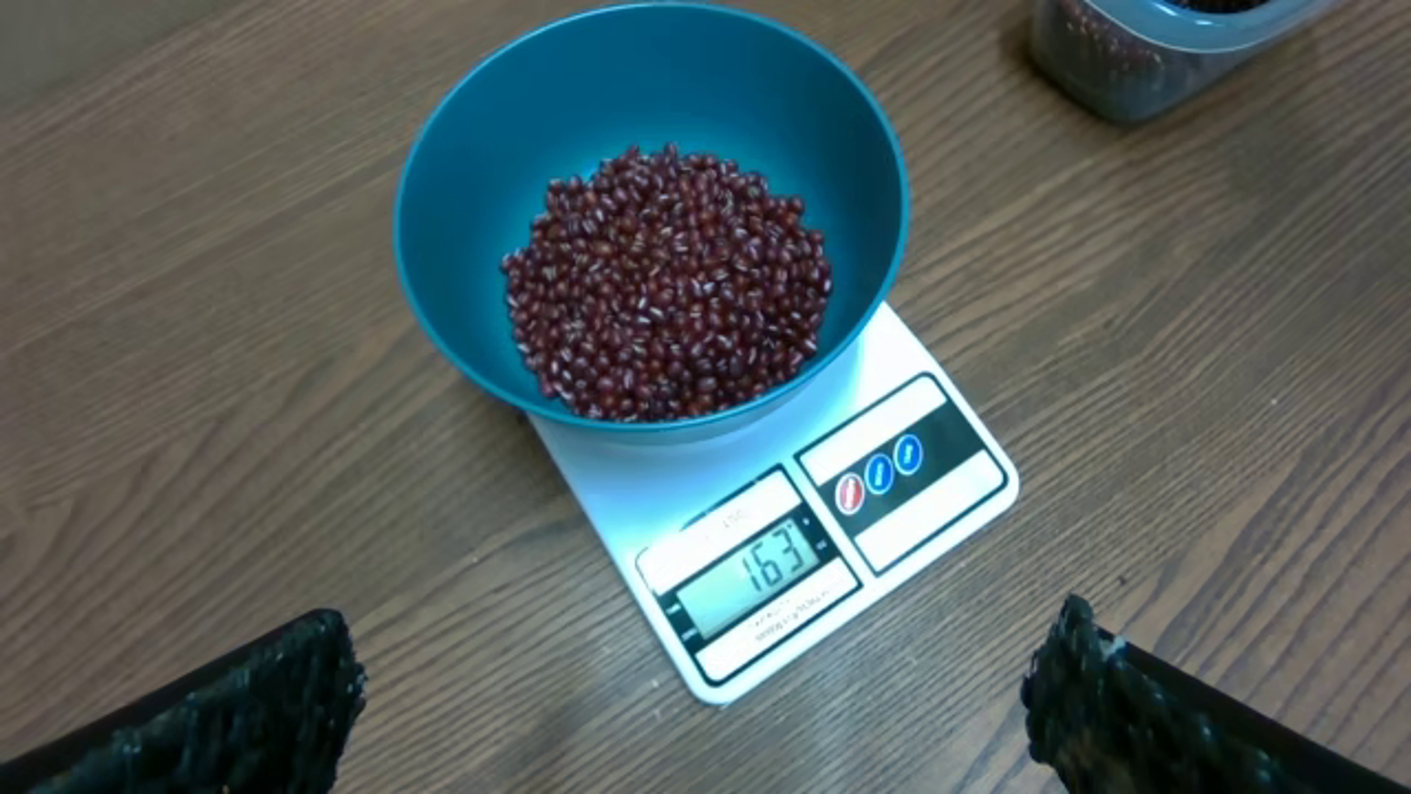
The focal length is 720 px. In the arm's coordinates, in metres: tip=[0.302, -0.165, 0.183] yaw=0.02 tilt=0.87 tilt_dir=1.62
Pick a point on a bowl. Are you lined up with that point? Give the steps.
Bowl: pixel (697, 78)
Where the gripper would land if lowered vertically: (718, 693)
Gap right in the picture ≈ -0.009 m
Gap up in the picture ≈ 0.223 m
Picture right, in the arm's axes = (cos(yaw), sin(yaw)) = (cos(0.02), sin(0.02)) = (1.000, 0.020)
Picture up, in the arm's axes = (-sin(yaw), cos(yaw)) = (-0.020, 1.000)
Move = gap right × picture right + gap up × picture up = -0.009 × (1.000, 0.020) + 0.223 × (-0.020, 1.000) = (-0.013, 0.223) m
Goal = tip + move = (0.302, -0.165) + (-0.013, 0.223) = (0.289, 0.058) m
Distance to move = √((-0.013)² + 0.223²) = 0.223 m
Lined up (within 0.02 m)? 0.223 ≥ 0.02, so no
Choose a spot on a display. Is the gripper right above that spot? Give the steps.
Display: pixel (777, 559)
Where the gripper would land if lowered vertically: (718, 693)
Gap right in the picture ≈ 0.022 m
Gap up in the picture ≈ 0.047 m
Picture right, in the arm's axes = (cos(yaw), sin(yaw)) = (cos(0.02), sin(0.02)) = (1.000, 0.020)
Picture up, in the arm's axes = (-sin(yaw), cos(yaw)) = (-0.020, 1.000)
Move = gap right × picture right + gap up × picture up = 0.022 × (1.000, 0.020) + 0.047 × (-0.020, 1.000) = (0.021, 0.047) m
Goal = tip + move = (0.302, -0.165) + (0.021, 0.047) = (0.323, -0.118) m
Distance to move = √(0.021² + 0.047²) = 0.051 m
Lined up (within 0.02 m)? 0.051 ≥ 0.02, so no
